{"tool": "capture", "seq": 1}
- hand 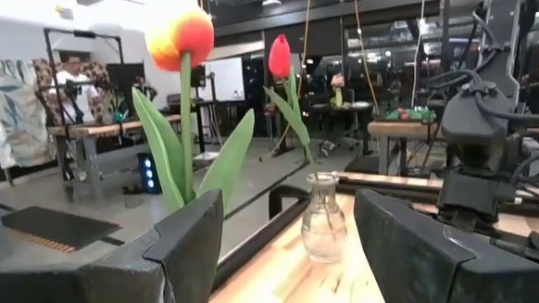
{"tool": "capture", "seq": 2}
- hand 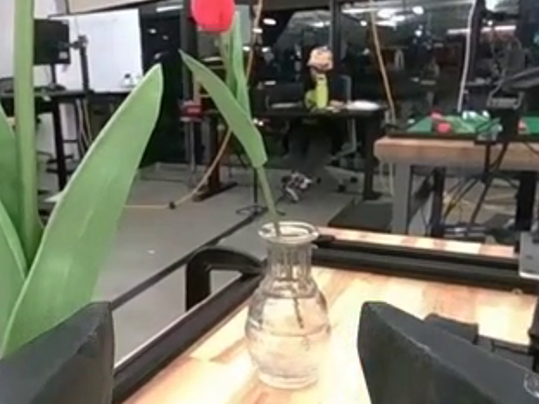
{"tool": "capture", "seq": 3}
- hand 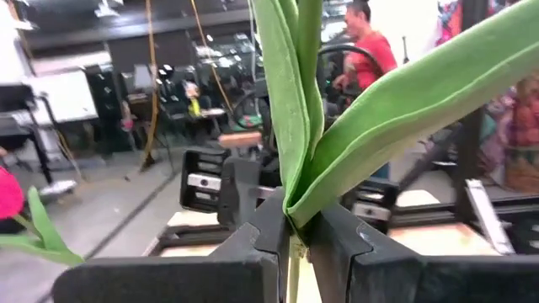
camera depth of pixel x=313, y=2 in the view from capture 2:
5.1 m
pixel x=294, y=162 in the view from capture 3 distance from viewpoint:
0.1 m
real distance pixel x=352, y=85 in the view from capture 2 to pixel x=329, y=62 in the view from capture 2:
0.4 m
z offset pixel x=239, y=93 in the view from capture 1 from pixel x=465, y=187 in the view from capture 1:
5.2 m
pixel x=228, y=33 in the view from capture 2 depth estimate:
0.4 m
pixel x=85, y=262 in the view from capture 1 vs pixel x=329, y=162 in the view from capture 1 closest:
pixel x=85, y=262 in the view from capture 1
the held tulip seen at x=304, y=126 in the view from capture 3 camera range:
0.1 m
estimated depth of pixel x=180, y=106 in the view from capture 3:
4.4 m
